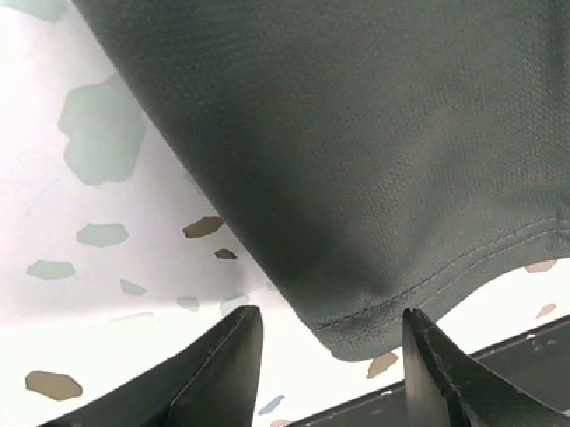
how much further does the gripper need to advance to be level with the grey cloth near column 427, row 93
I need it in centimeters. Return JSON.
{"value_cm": 1.7}

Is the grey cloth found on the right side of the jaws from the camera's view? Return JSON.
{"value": true}

